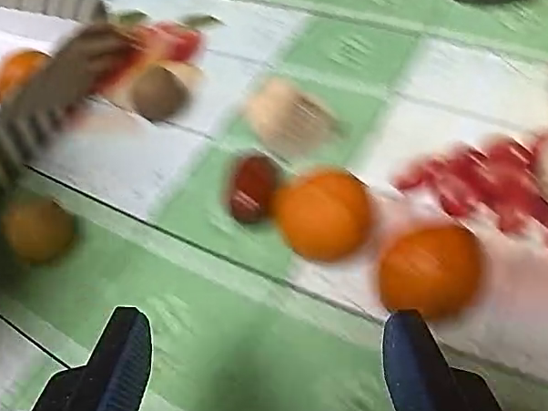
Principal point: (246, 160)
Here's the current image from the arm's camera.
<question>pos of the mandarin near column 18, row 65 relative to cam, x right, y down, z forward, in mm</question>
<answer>-111, -50, 234</answer>
